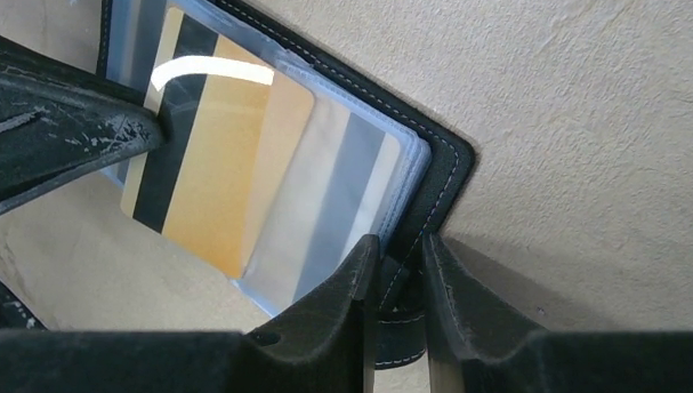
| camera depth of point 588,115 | 11.3 centimeters |
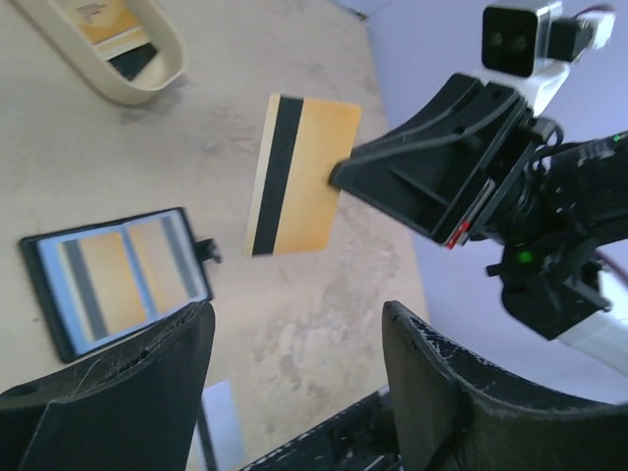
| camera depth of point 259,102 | 57.9 centimeters |
